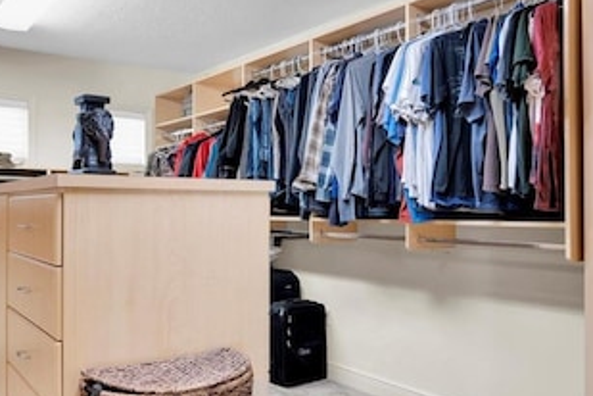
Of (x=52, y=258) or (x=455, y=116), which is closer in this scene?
(x=52, y=258)

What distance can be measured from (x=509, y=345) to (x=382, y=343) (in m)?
0.88

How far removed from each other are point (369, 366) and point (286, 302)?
67cm

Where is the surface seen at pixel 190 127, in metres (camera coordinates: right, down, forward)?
(-0.89, -0.59, 4.92)

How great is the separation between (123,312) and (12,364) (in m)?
0.75

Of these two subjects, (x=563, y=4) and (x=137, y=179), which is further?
(x=563, y=4)

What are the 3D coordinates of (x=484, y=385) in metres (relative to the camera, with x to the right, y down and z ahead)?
(0.94, 0.94, 2.78)

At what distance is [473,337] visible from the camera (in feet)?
9.36

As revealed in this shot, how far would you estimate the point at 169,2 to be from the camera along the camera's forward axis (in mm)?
3622

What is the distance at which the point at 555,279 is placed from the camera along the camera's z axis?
2.50 m

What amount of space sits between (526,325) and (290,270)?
1943 millimetres

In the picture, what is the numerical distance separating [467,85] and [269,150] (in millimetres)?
1488

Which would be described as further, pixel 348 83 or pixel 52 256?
pixel 348 83

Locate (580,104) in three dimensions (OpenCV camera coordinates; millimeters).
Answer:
(1031, -336, 2032)

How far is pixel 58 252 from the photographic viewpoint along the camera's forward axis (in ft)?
5.52

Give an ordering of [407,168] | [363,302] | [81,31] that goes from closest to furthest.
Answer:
[407,168]
[363,302]
[81,31]

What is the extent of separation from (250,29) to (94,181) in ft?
9.04

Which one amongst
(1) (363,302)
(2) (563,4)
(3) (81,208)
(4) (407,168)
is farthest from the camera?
(1) (363,302)

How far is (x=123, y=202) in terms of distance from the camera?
1.76 meters

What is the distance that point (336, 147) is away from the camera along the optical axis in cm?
293

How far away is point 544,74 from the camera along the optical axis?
6.80 ft

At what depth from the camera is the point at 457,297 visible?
9.67 ft

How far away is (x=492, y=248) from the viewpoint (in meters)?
2.76
